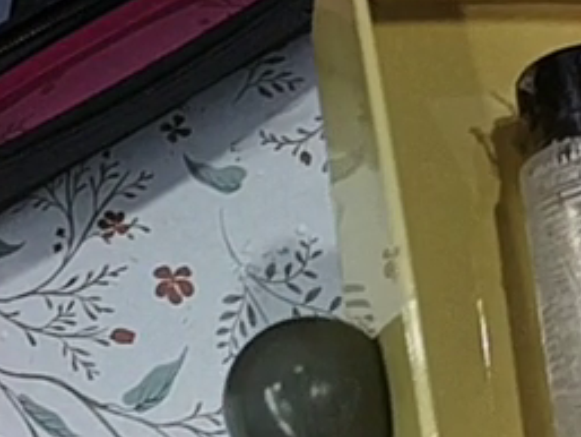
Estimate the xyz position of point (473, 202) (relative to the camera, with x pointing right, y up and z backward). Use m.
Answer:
(0.040, 0.004, -0.164)

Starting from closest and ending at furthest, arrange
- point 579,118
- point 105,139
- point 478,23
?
point 579,118 → point 478,23 → point 105,139

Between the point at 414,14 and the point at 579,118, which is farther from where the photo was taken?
the point at 414,14

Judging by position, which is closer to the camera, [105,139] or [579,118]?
[579,118]

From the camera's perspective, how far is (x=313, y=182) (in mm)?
324

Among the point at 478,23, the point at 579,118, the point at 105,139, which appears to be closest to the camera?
the point at 579,118

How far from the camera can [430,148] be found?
0.553 ft

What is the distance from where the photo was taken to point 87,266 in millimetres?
307

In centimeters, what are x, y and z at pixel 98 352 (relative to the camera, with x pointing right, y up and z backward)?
(-7.6, -5.2, -29.6)

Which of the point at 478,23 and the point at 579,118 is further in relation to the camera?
the point at 478,23

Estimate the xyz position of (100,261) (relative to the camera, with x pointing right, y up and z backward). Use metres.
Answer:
(-0.078, -0.017, -0.309)

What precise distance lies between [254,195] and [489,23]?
0.527 feet

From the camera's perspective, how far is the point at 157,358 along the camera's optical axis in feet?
0.971

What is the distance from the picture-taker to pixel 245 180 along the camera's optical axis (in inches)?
12.75

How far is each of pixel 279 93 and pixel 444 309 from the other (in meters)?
0.199

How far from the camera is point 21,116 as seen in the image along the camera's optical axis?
23.8 cm

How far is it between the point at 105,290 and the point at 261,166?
0.083m

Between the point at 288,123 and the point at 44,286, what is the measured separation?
12.4cm

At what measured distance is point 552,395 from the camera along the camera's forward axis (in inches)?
5.50

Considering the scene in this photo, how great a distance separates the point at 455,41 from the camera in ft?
0.581

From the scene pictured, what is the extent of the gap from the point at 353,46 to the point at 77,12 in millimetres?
126

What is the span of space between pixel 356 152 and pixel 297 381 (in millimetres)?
40

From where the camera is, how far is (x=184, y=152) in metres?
0.327
